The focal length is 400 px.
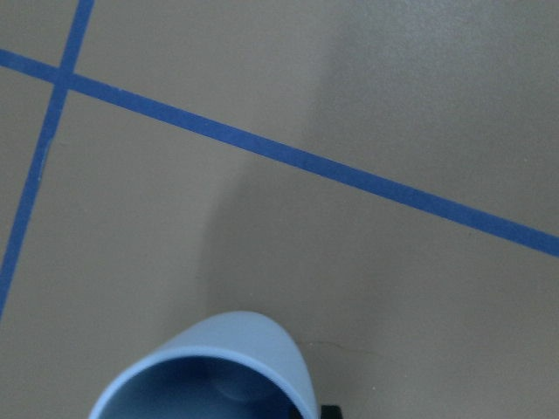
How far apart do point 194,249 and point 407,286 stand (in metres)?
0.13

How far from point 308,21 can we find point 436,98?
0.276 ft

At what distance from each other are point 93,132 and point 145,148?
0.04 metres

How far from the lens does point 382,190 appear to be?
8.98 inches

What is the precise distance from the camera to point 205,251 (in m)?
0.24

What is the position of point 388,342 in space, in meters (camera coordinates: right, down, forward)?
(0.062, 0.078, 0.232)

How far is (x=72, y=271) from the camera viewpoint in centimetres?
25.6

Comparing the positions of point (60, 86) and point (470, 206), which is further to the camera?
point (60, 86)

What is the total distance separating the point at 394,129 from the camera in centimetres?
22.6

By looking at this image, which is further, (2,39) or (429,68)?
(2,39)

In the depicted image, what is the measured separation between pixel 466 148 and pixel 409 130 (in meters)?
0.03

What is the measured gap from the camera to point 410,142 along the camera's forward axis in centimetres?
22.6

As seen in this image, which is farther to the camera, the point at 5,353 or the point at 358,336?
the point at 5,353

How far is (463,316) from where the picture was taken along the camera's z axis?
0.742 ft

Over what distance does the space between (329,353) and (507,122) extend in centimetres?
16.3

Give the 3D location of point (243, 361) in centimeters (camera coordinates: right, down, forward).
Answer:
(-1.3, 5.5, 14.3)

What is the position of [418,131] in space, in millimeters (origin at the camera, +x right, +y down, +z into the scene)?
(78, -43, 225)

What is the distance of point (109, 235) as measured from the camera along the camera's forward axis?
252 millimetres

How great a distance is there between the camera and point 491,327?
0.22m

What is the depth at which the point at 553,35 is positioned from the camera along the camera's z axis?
214 mm

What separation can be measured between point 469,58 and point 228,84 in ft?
0.44
